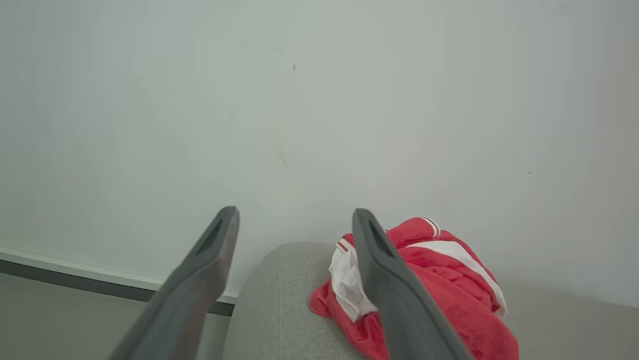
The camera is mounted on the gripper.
- The surface at [429, 28] is less than 35 cm from camera, true? Return JSON.
- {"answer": false}
- Now determine: the surface at [369, 42] or the clothing near [454, 299], which is farther from the camera? Return JSON.
- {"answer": "surface at [369, 42]"}
